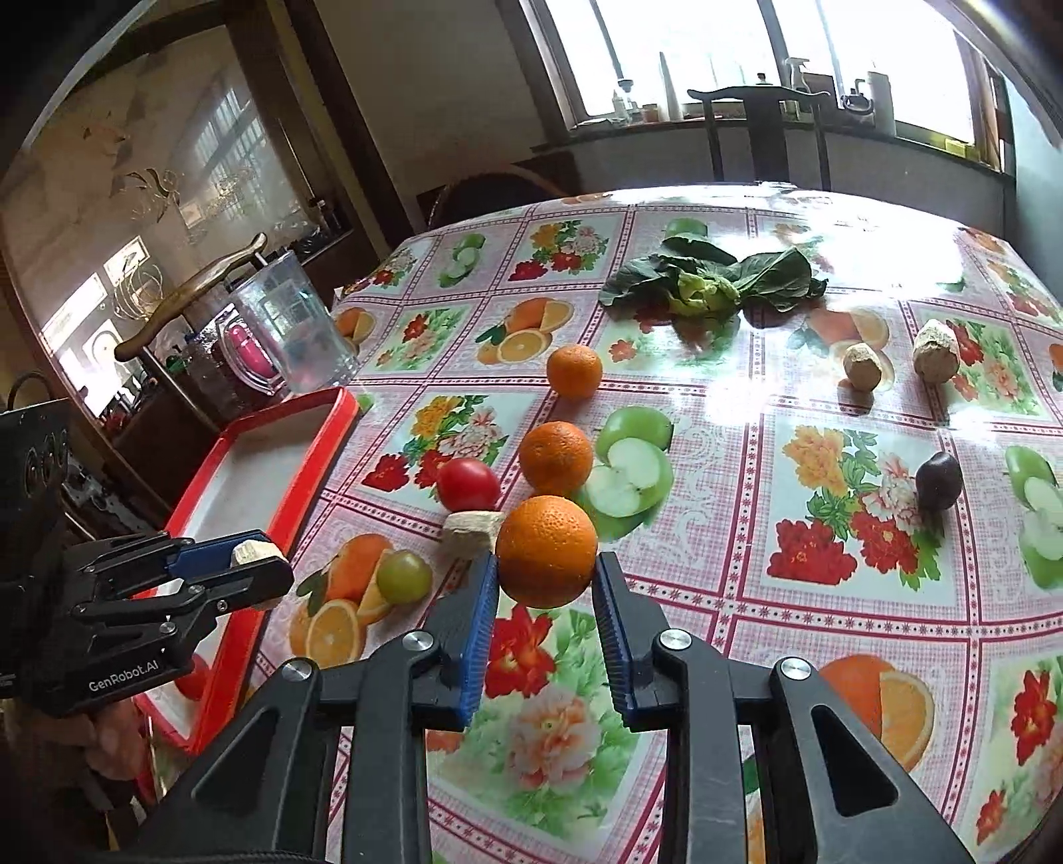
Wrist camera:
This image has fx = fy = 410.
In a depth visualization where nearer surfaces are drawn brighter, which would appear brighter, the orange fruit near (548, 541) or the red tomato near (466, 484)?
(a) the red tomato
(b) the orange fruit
b
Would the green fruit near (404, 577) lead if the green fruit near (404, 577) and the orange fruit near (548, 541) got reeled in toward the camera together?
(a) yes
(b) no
b
